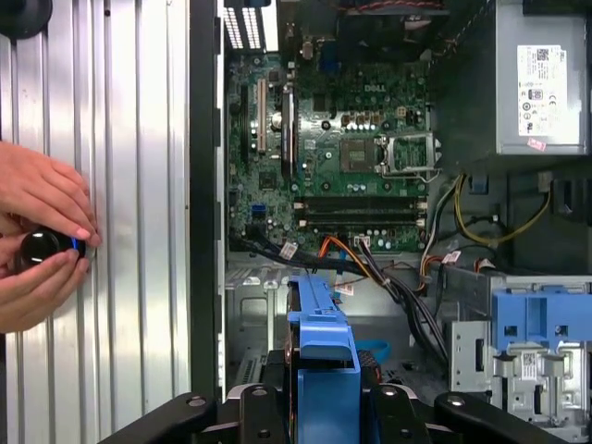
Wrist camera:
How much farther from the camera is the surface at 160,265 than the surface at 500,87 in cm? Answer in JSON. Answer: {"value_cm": 15.7}
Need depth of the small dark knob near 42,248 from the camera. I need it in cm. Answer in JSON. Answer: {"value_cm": 41.5}
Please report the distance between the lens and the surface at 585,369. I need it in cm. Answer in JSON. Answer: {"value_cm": 31.5}
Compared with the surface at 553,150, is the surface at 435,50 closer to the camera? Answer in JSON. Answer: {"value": false}
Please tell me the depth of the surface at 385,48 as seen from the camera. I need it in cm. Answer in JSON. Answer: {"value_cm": 37.2}
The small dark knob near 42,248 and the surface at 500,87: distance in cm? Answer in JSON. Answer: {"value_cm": 49.9}
